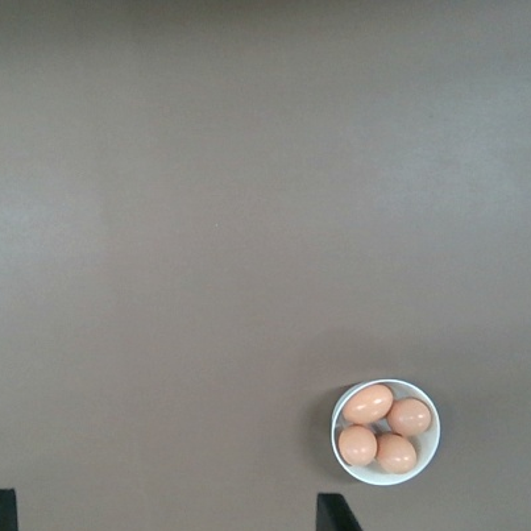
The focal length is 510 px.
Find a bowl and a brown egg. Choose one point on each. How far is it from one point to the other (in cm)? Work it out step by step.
Bowl: pixel (426, 442), depth ≈ 55.1 cm
Brown egg: pixel (369, 402), depth ≈ 54.7 cm
Gap in the image plane ≈ 7.7 cm
Depth gap = 55.1 - 54.7 = 0.4 cm
Total distance = √(gap in the image plane² + depth gap²) = √(7.7² + 0.4²) = 7.7 cm
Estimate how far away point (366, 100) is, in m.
0.553
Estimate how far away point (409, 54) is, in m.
0.548
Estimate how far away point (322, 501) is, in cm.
13.8
